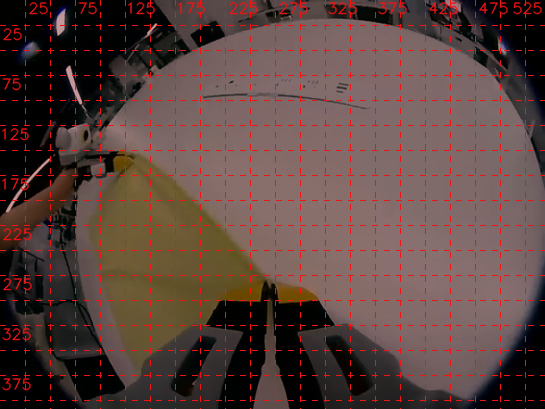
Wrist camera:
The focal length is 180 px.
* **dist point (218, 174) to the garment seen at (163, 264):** 11 cm
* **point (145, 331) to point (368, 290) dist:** 23 cm
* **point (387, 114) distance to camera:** 14 cm
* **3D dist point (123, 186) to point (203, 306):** 29 cm
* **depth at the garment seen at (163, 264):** 16 cm
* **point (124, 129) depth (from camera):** 51 cm
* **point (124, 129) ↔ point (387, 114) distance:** 83 cm
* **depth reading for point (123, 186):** 26 cm
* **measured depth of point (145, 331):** 13 cm
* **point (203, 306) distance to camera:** 13 cm
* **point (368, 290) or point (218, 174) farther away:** point (218, 174)
